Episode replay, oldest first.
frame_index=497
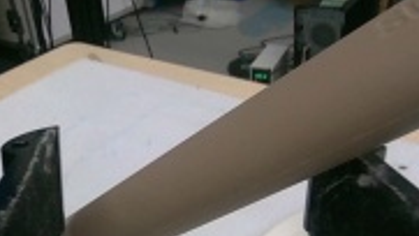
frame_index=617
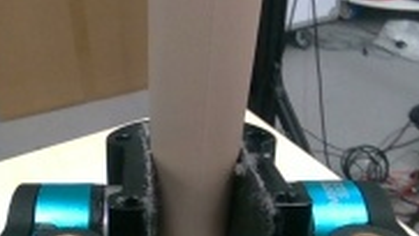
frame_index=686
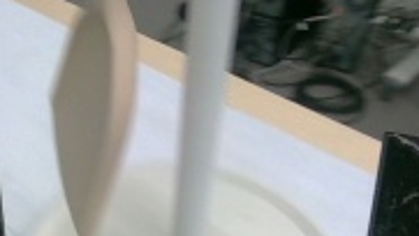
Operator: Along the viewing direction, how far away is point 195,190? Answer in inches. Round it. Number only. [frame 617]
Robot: 4
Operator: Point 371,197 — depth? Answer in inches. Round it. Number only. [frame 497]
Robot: 3
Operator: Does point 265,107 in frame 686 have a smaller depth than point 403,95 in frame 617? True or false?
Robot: true
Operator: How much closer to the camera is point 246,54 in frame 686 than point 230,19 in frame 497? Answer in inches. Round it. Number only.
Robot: 34
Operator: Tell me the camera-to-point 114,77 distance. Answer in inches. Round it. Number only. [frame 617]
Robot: 83
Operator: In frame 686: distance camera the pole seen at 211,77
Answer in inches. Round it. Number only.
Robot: 9
